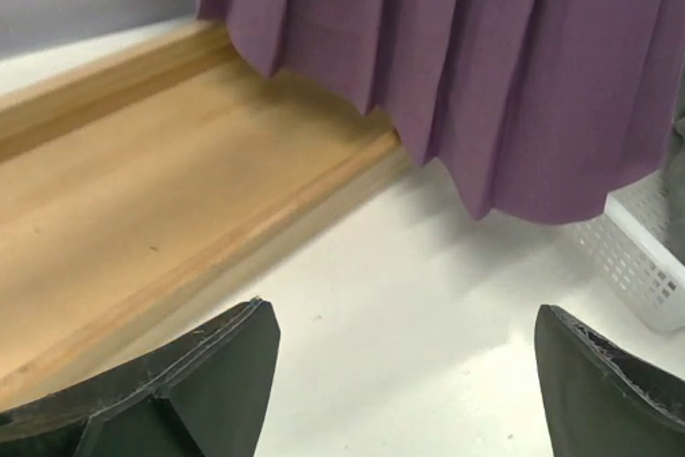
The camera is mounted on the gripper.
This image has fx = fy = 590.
**Question:** left or right for the purple pleated skirt at (490, 39)
a. right b. left
**Answer:** a

**Question:** What's the approach-axis offset to the purple pleated skirt at (490, 39) from the fingertips?
a. 16.8 centimetres b. 37.7 centimetres c. 25.1 centimetres
**Answer:** c

